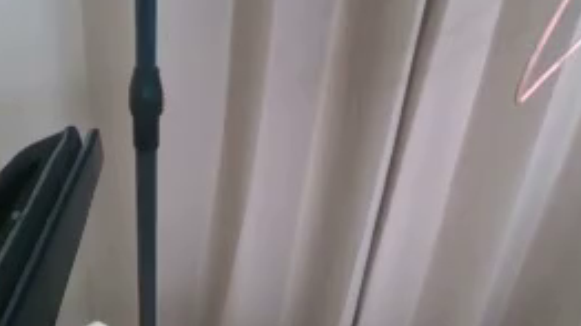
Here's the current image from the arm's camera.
Need the farther of the surface at (198, 114) and the surface at (566, 260) from the camera.
Answer: The surface at (566, 260)
Is the surface at (375, 111) nearer to the point the photo was taken from than the surface at (107, 293)? Reply YES or NO.
Answer: YES
Which sits closer to the camera, the surface at (469, 260) or the surface at (577, 49), in this frame?
Answer: The surface at (577, 49)
depth from camera for the surface at (360, 160)
Answer in cm.
Answer: ~108 centimetres
Calculate the distance from the surface at (566, 260) to the surface at (577, 49). Answer in cm.
Answer: ~43 centimetres
How far do you reckon the surface at (469, 260) is from the surface at (360, 160)? Answer in cm.
Answer: ~31 centimetres
